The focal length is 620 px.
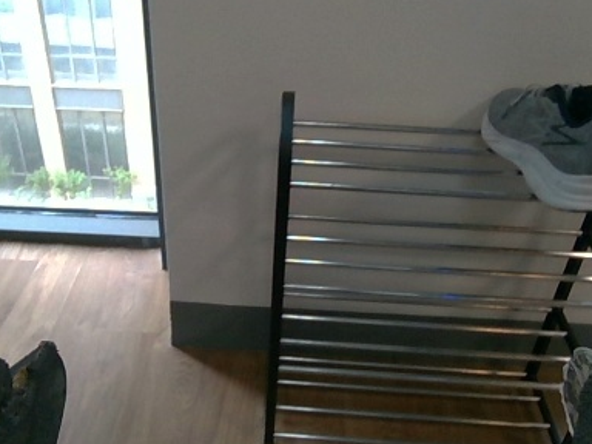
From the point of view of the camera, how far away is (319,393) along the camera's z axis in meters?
1.047

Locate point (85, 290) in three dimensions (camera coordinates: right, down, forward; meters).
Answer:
(-0.450, 0.147, 1.283)

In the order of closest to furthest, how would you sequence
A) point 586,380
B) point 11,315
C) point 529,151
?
1. point 586,380
2. point 529,151
3. point 11,315

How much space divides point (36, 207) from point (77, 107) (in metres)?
0.312

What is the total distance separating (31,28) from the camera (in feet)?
4.527

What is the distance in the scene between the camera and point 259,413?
1.001 m

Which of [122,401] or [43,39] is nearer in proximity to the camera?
[122,401]

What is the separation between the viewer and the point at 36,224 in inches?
59.43

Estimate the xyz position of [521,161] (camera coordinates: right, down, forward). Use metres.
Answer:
(0.265, -0.071, 0.744)

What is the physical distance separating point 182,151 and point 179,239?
16.5 centimetres

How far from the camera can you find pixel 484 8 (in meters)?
0.817

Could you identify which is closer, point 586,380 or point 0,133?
point 586,380

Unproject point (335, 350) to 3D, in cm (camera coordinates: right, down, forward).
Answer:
(7.1, 23.8, 114.1)

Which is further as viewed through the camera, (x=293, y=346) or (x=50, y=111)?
(x=50, y=111)

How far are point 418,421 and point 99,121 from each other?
1.015 metres

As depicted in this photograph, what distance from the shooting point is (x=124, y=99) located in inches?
57.47

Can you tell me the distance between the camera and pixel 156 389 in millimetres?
1037

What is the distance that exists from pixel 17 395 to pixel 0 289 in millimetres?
1347

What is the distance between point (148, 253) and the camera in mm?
1412

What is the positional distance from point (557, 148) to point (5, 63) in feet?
4.132

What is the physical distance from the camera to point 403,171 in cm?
95.2

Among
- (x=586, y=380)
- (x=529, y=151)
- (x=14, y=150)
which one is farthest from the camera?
(x=14, y=150)

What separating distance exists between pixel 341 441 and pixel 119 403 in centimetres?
37.1
